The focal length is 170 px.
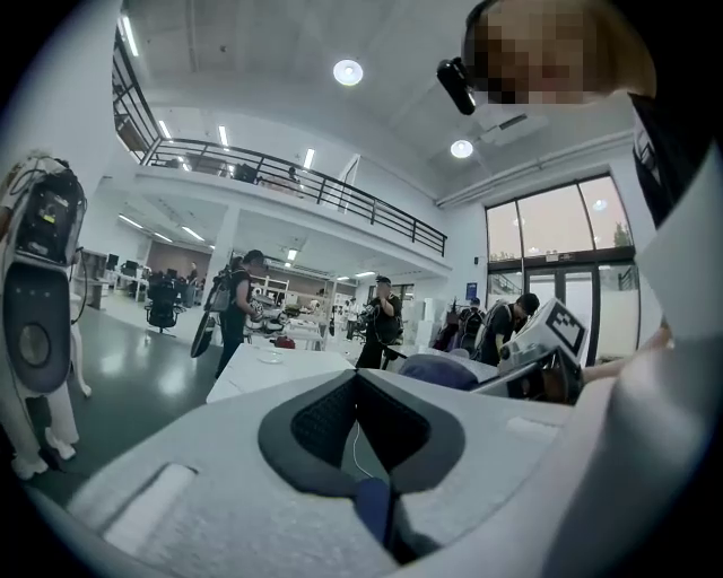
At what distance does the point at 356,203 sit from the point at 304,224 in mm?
1448

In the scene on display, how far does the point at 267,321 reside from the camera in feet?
9.081

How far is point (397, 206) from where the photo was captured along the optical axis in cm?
430.1

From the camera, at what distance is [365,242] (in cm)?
345.0

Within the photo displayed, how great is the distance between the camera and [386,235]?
358.5 cm

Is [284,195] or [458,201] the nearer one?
[284,195]

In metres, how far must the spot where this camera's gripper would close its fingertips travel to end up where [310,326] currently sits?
4.006

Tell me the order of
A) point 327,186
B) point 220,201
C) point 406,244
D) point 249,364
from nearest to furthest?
point 249,364
point 220,201
point 327,186
point 406,244

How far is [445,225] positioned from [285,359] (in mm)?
5812

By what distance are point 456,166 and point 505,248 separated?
2872mm

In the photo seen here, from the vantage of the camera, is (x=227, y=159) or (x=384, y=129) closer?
(x=227, y=159)

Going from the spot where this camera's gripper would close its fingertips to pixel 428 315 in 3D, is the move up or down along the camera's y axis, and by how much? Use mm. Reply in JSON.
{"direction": "down", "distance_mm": 777}

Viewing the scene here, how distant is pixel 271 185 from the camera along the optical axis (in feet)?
9.421

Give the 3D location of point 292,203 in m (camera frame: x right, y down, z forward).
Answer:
(-1.190, -1.472, 2.716)

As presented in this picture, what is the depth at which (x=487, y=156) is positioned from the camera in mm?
3279

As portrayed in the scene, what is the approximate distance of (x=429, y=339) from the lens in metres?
4.427

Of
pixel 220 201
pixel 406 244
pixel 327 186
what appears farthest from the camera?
pixel 406 244

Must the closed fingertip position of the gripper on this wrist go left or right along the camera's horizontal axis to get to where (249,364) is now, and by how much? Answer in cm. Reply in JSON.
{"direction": "left", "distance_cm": 56.0}

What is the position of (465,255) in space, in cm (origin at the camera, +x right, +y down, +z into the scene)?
(302.9, -89.2, 435.0)

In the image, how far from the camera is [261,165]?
270.4 centimetres

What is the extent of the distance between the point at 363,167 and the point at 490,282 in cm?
454.2

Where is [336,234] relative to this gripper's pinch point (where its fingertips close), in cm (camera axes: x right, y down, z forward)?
(-45.8, -106.7, 305.6)

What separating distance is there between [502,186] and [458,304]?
353.0 cm

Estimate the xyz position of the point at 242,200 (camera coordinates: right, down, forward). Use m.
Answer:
(-2.013, -1.492, 2.403)

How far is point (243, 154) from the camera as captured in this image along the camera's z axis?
2.734 metres

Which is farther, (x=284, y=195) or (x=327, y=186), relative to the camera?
(x=327, y=186)

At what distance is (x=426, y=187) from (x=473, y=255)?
2.528 metres
